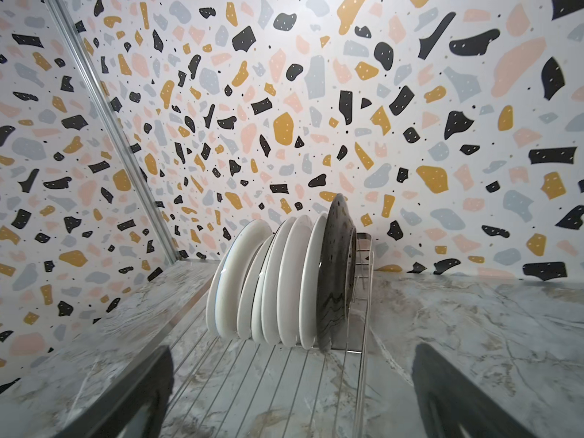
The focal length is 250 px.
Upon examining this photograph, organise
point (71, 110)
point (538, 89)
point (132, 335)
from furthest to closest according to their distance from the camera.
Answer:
point (71, 110) → point (132, 335) → point (538, 89)

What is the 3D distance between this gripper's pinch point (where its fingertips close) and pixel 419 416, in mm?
309

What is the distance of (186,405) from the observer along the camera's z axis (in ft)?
1.283

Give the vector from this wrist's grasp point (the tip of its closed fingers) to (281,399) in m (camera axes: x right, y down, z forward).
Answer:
(-0.015, 0.198, 0.266)

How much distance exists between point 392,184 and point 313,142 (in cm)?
18.8

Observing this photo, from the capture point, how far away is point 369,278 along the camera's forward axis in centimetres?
51.7

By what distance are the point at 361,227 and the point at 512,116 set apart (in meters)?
0.313

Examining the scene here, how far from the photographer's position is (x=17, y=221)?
0.613 metres

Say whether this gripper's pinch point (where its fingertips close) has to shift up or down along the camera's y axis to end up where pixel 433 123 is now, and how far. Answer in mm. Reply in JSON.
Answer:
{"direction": "up", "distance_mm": 207}

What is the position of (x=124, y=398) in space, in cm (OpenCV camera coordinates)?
(-4.6, 4.6, 6.8)

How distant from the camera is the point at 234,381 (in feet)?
1.335

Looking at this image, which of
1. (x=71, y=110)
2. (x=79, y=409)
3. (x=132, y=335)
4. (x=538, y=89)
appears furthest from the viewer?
(x=71, y=110)

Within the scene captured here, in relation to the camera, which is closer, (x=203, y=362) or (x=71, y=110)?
(x=203, y=362)

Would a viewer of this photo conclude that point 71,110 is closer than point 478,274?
No

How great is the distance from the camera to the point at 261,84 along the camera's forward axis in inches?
21.14

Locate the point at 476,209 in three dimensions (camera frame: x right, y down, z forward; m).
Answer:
(0.341, -0.017, 0.448)

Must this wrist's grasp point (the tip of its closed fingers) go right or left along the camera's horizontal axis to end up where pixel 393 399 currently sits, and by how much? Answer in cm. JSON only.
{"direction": "right", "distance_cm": 13.4}

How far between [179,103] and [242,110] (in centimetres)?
20.0

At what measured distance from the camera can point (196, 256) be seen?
0.907 meters

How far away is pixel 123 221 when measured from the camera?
81.5 cm

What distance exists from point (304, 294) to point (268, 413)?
17.9cm

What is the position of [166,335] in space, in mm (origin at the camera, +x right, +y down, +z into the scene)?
(-274, 239, 541)

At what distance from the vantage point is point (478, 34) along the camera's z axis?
359 millimetres

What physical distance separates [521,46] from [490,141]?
0.124 m

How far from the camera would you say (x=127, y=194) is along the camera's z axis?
2.716 feet

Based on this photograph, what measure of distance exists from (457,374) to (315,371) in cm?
35.8

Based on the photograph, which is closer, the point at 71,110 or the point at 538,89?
the point at 538,89
